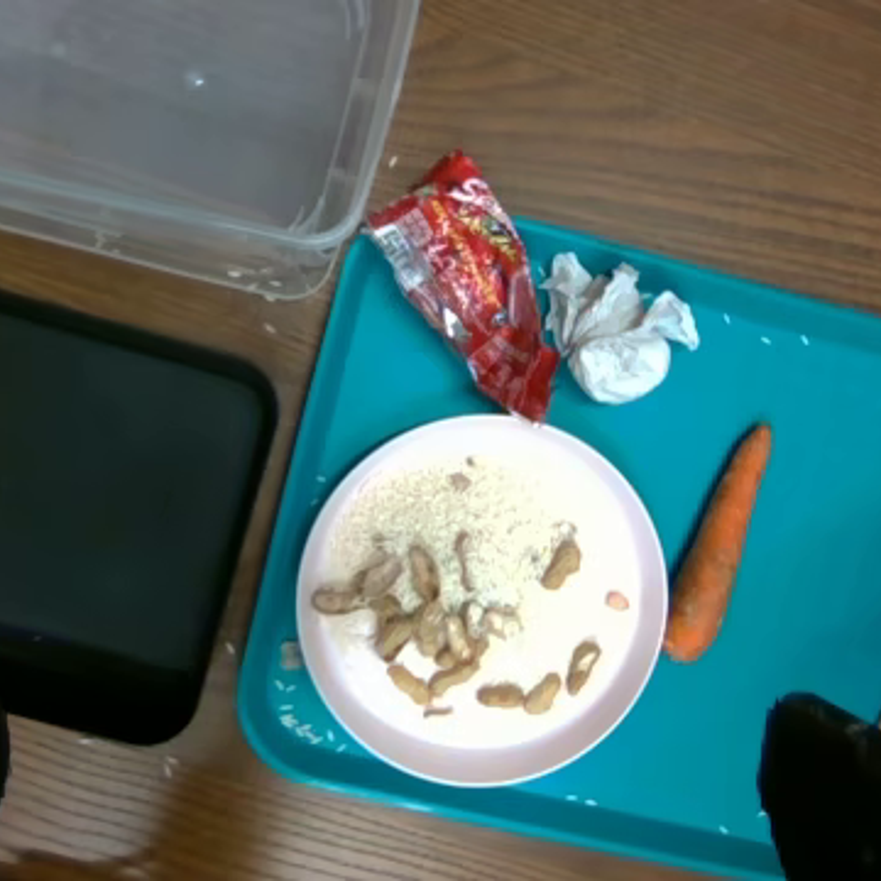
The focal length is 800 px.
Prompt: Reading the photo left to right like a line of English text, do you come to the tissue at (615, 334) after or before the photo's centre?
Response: after

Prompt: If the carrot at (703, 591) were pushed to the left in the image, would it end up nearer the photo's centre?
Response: yes

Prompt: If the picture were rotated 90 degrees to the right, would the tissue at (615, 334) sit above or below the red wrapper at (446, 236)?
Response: below

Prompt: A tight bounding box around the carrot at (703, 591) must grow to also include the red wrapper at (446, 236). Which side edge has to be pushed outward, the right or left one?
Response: left

